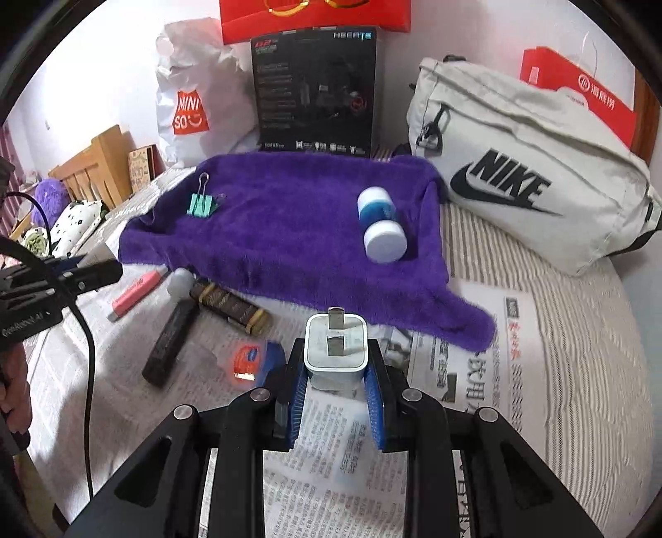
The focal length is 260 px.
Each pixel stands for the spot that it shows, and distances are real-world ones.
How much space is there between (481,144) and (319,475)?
1.109 ft

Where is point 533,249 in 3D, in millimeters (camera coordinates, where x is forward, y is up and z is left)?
(240, 40, -240)

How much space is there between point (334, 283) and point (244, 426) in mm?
121

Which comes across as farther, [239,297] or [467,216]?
[467,216]

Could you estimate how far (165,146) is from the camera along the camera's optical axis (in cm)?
38.6

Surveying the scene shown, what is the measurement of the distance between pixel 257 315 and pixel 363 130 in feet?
1.10

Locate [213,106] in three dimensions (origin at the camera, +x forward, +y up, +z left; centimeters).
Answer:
(31.0, 28.8, 20.3)

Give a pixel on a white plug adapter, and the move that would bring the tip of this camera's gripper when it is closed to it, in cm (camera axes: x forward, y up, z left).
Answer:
(336, 352), offset (-2.7, 0.8, 0.1)

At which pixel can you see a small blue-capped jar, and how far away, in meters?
(252, 364), 0.146 meters

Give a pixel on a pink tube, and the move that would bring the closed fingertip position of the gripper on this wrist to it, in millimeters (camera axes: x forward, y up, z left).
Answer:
(136, 292), offset (69, 26, 201)

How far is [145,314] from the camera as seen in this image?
19.1 centimetres

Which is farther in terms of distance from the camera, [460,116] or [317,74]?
[317,74]

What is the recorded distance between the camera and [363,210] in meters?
0.23

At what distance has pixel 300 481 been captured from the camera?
0.11m

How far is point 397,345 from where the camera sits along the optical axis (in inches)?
6.94

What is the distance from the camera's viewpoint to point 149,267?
0.764ft

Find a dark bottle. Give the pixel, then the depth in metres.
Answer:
(229, 306), 0.187 metres

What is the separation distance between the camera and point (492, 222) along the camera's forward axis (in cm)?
26.8

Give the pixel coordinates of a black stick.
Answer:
(169, 342)

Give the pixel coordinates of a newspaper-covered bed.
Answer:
(579, 331)

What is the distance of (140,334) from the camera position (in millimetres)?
177

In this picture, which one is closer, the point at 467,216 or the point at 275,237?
the point at 275,237

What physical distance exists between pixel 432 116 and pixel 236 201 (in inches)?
10.80
